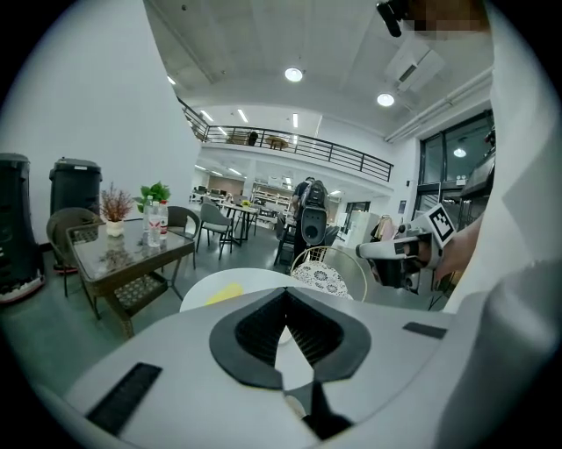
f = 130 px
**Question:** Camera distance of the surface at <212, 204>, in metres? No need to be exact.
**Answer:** 1.65 metres.

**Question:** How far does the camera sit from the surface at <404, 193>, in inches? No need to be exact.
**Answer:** 142 inches.

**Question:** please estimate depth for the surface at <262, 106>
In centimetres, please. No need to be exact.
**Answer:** 450 centimetres.

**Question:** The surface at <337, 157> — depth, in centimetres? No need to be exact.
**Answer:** 438 centimetres.

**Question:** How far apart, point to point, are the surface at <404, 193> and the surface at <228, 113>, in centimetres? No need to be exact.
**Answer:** 819 centimetres.

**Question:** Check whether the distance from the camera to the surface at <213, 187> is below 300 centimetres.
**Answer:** No.

